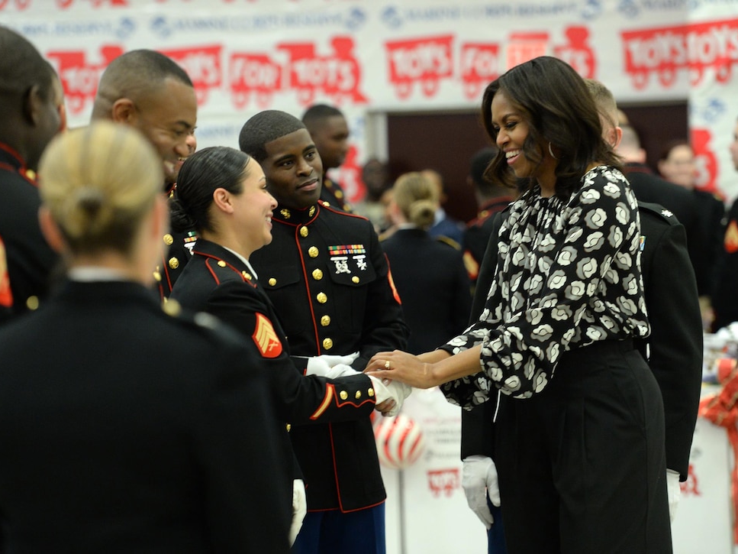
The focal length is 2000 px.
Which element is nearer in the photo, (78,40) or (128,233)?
(128,233)

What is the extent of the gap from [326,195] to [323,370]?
3169mm

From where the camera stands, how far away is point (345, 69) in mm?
16406

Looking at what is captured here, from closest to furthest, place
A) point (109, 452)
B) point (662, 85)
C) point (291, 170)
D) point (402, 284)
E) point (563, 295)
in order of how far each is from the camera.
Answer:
point (109, 452)
point (563, 295)
point (291, 170)
point (402, 284)
point (662, 85)

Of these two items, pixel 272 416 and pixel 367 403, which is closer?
pixel 272 416

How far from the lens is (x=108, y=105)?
17.9 feet

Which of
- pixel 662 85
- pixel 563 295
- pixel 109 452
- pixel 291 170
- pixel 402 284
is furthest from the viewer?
pixel 662 85

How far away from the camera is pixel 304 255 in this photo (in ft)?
19.0

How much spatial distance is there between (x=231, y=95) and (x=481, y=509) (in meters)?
11.3

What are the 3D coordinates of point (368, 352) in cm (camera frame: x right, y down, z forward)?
(0, 22, 573)

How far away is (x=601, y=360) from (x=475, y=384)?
506 mm

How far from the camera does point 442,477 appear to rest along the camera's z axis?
913 centimetres

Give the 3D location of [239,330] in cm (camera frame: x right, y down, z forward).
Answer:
(-29, 12, 454)

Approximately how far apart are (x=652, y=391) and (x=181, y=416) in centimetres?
241

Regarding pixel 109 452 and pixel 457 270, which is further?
pixel 457 270

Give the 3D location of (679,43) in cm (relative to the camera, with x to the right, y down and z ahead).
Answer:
(247, -186, 1592)

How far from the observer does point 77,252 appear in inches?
106

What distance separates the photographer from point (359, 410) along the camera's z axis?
16.9 feet

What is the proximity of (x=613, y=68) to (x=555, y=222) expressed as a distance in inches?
454

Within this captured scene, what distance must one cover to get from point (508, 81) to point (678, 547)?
4.30 meters

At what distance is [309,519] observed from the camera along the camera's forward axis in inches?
221

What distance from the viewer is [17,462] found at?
2.64 meters

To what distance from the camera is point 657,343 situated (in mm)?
5512
